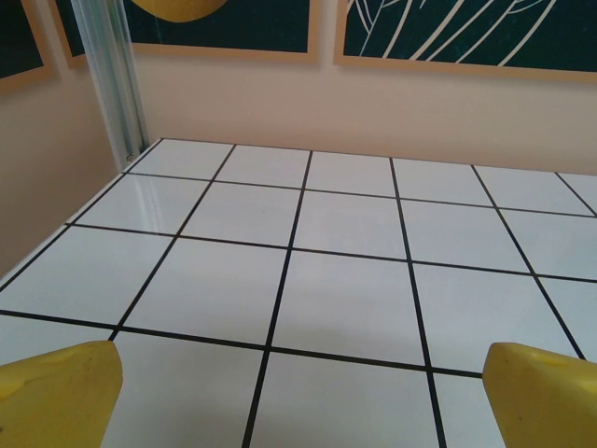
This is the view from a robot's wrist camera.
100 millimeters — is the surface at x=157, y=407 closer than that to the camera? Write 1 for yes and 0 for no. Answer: 0
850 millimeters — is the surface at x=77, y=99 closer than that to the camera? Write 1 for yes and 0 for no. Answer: 1
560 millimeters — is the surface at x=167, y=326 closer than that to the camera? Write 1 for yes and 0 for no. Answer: 1
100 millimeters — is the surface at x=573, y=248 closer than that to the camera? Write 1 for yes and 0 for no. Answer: 0
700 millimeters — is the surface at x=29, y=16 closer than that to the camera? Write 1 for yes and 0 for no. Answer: 1
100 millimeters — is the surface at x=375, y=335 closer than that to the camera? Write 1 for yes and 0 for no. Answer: 0
